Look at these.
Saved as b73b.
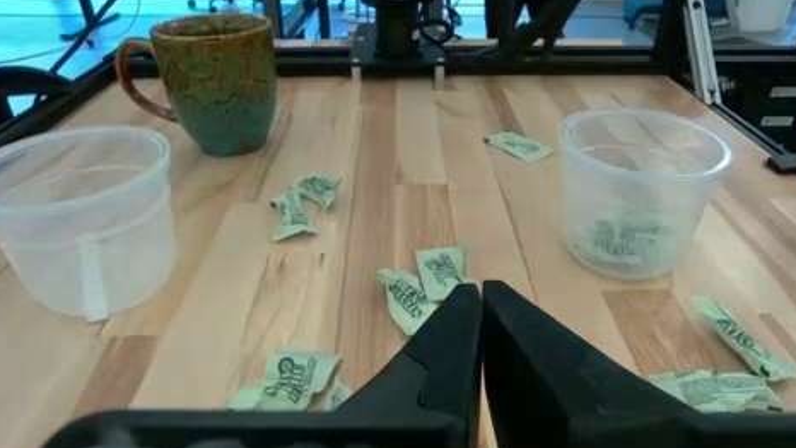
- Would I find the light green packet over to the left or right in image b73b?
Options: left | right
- right
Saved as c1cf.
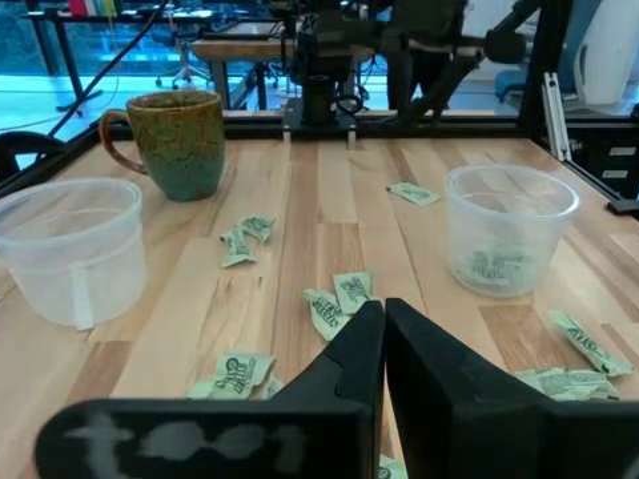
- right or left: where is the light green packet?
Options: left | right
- right
